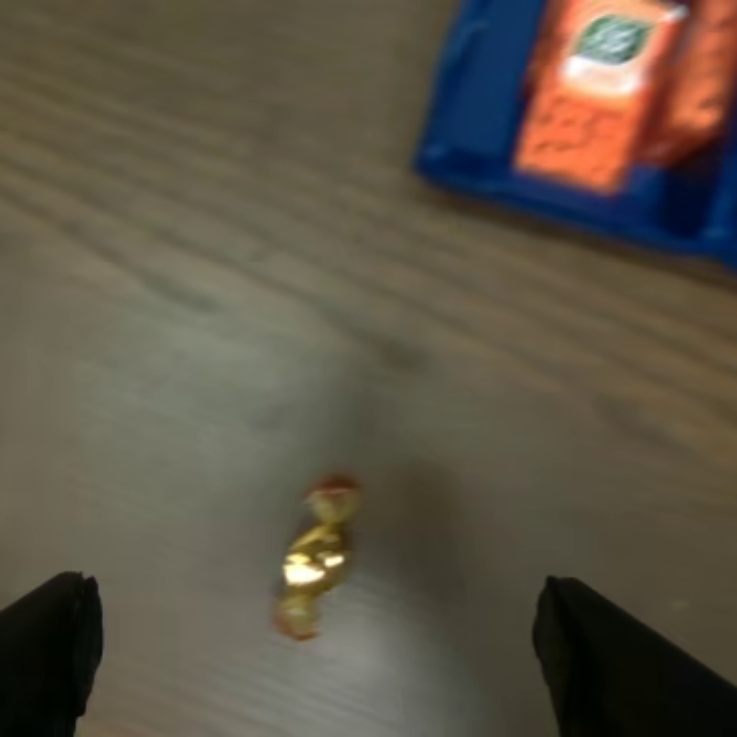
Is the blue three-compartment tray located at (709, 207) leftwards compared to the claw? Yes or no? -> No
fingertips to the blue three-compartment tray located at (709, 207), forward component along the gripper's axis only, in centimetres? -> Approx. 13.4 cm.
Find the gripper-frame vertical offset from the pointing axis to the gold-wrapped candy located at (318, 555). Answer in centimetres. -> Move 9.2 cm down.
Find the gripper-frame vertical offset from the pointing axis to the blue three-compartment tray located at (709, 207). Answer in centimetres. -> You'd move 2.2 cm up.
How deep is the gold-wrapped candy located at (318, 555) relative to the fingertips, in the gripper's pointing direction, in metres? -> The gold-wrapped candy located at (318, 555): 0.103 m.
